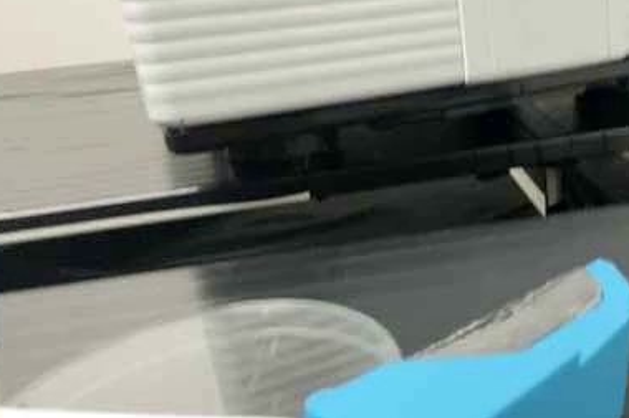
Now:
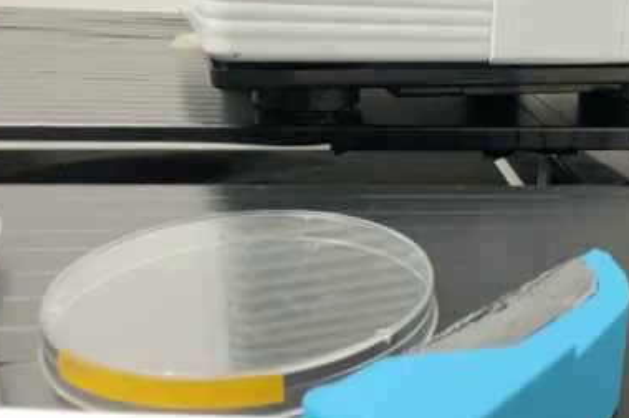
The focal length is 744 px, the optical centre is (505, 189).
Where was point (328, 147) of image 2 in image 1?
[308, 196]
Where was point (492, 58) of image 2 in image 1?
[467, 79]
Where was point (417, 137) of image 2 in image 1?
[403, 172]
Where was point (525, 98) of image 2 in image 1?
[516, 109]
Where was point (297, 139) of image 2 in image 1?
[275, 191]
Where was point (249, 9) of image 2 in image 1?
[190, 66]
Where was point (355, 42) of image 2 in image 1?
[313, 84]
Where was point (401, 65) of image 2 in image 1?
[370, 101]
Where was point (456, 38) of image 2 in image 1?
[424, 64]
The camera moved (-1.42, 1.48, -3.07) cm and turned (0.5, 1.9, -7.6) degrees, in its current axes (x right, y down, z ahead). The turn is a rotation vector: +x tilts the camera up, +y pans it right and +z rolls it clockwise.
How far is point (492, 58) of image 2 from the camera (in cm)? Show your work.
In image 1: (467, 79)
Lens distortion: small
Corrected for the turn = (467, 79) rotated by (-0.5, -1.9, 7.6) degrees = (457, 80)
Disparity in x = 457 - 492 = -35 px
Pixels from centre = 457 - 505 = -48 px
Depth = (focal length * move right - pixels from centre * move ahead) / disparity = (744 * (-1.42) - (-48) * (-3.07)) / (-35) = (-1056.48 - 147.36) / (-35) = -1203.84 / (-35) = 34.4 cm
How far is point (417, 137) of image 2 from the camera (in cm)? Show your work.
In image 1: (403, 172)
Lens distortion: small
Corrected for the turn = (403, 172) rotated by (-0.5, -1.9, 7.6) degrees = (381, 163)
Disparity in x = 381 - 417 = -36 px
Pixels from centre = 381 - 505 = -124 px
Depth = (focal length * move right - pixels from centre * move ahead) / disparity = (744 * (-1.42) - (-124) * (-3.07)) / (-36) = (-1056.48 - 380.68) / (-36) = -1437.16 / (-36) = 39.9 cm
